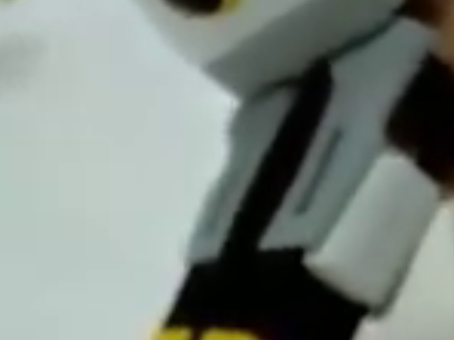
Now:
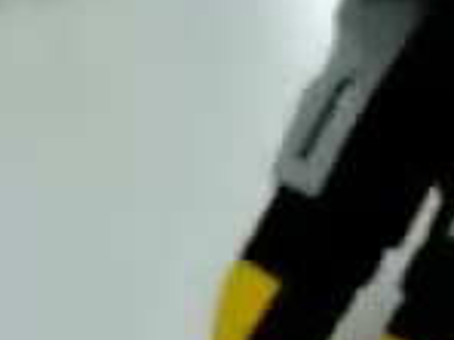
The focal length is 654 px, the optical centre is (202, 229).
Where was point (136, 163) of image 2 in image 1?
[57, 278]
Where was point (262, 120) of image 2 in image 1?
[165, 244]
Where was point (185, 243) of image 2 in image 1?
out of view
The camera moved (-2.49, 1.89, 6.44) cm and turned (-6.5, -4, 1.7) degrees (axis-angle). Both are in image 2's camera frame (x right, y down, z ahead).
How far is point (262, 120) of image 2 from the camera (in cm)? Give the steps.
Match in image 1: (165, 244)
Lens distortion: small
With the camera's turn undone = (165, 244) rotated by (6.5, 4, -1.7) degrees = (210, 170)
Shift in x = 210 - 262 = -52 px
Pixels from centre = 210 - 202 = 8 px
Depth = (focal length * move right - pixels from centre * move ahead) / shift = (654 * (-2.49) - 8 * 6.44) / (-52) = (-1628.46 - 51.52) / (-52) = -1679.98 / (-52) = 32.3 cm
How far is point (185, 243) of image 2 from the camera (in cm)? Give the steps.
Match in image 1: out of view, so can't triangulate
Depth by eye ~ 24.1 cm
